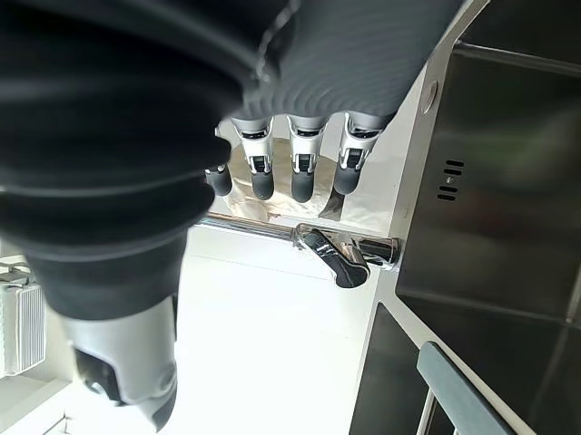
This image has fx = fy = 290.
pixel (158, 210) camera distance - 6 cm
pixel (498, 14)/pixel (437, 217) closer to camera - Pixel (498, 14)
far object pixel (165, 410) vs pixel (530, 202) - Pixel (530, 202)
pixel (380, 249) depth - 38 cm
